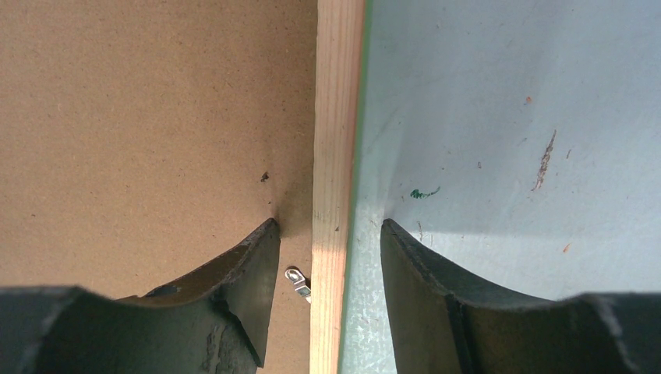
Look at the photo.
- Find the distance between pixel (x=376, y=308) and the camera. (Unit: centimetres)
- Its depth is about 17.2 centimetres.
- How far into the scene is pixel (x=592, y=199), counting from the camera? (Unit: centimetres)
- About 12.8 centimetres from the camera.
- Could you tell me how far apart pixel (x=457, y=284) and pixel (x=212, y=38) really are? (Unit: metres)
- My estimate is 0.119 metres.
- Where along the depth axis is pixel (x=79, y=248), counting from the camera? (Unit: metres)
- Roughly 0.191 metres from the viewpoint.
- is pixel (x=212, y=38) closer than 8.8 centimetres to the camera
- No
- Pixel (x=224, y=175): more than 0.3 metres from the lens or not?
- No
